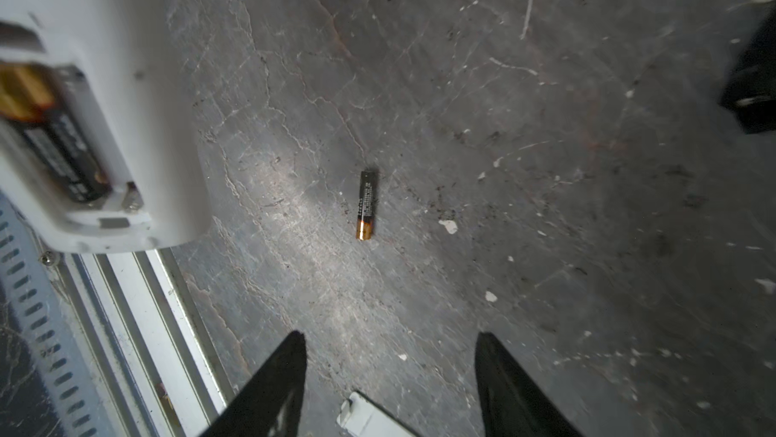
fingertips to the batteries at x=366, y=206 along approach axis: 10.5 centimetres
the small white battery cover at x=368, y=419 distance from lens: 19.9 centimetres
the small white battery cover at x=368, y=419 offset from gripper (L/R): Left: 1.4 centimetres
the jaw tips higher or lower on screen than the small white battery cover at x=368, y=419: Higher
